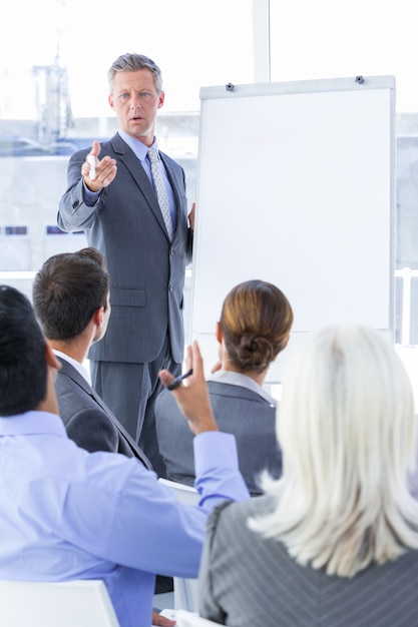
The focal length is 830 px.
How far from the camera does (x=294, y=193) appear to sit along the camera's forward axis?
3.39 metres

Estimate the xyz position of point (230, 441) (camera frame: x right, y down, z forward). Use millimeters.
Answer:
(38, 231, 1506)

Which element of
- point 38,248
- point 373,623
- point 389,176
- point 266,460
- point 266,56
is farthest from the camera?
point 38,248

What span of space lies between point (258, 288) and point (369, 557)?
1074 millimetres

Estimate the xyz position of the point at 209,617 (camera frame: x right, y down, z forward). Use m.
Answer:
(0.00, 0.46, 1.27)

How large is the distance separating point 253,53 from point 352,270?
4.66 feet

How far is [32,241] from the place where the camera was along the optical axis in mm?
4914

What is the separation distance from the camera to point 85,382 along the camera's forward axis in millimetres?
2131

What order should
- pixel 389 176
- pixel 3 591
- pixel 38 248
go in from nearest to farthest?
pixel 3 591, pixel 389 176, pixel 38 248

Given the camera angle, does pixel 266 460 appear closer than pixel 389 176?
Yes

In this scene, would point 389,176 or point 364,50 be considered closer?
point 389,176

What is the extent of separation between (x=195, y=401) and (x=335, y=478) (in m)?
0.48

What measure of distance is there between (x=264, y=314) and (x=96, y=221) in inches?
54.4

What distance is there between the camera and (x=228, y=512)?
1.20 m

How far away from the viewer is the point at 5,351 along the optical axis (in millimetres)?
1416

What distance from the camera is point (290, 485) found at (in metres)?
1.14

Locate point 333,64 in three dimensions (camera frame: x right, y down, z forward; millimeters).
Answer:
(625, -1254, 4188)

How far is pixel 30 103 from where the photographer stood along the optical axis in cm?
463

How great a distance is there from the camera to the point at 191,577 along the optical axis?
4.93ft

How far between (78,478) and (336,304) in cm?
208

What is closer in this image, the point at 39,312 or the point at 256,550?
the point at 256,550

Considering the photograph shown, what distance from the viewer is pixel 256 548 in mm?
1149

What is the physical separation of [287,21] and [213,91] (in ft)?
3.18
